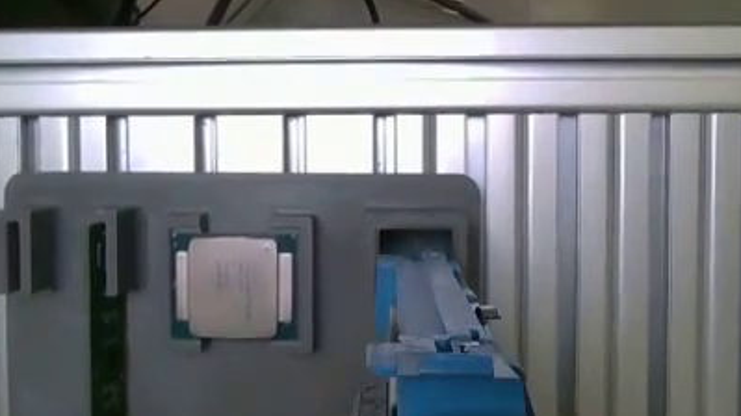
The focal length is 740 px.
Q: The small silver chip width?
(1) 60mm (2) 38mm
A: (2) 38mm
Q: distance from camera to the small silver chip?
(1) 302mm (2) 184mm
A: (1) 302mm
